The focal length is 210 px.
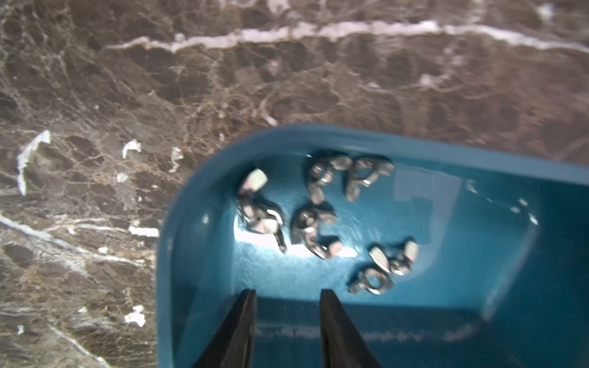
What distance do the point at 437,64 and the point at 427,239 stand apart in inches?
4.21

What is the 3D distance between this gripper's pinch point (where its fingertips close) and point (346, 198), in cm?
6.7

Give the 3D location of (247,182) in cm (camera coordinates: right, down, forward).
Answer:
(-2.3, 0.0, 11.9)

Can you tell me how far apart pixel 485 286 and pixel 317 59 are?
207 millimetres

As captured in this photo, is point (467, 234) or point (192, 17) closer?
point (192, 17)

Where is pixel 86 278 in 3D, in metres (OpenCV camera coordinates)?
(-0.137, 0.061, 0.140)

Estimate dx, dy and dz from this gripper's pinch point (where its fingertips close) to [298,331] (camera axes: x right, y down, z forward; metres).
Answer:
(0.009, 0.059, 0.068)

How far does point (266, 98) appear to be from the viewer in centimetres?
11.5

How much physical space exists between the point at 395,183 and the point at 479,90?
6.9 cm

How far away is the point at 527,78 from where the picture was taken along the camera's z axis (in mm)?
122

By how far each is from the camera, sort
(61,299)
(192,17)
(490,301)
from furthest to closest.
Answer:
(490,301)
(61,299)
(192,17)

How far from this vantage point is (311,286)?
5.98 inches

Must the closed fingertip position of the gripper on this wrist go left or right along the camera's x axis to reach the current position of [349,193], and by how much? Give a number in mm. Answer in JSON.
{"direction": "right", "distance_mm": 39}

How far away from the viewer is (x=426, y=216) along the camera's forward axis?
0.14 m

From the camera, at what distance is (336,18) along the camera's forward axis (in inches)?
4.17

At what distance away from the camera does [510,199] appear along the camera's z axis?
142 mm

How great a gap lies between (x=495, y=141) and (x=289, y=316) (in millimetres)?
182

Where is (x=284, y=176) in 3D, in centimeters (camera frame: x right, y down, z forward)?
(-0.2, -0.4, 12.6)

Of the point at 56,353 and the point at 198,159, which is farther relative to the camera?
the point at 56,353

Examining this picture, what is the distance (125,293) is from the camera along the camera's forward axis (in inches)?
5.75

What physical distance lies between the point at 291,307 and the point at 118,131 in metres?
0.16

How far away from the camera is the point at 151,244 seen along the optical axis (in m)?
0.14

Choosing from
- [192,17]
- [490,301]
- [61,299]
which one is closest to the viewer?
[192,17]

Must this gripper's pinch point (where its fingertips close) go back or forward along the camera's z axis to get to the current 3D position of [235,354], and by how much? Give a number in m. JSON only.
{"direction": "back", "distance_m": 0.034}

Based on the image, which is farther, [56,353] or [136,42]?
[56,353]

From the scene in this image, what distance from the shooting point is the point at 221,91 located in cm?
11.2

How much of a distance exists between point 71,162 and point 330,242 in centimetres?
16.3
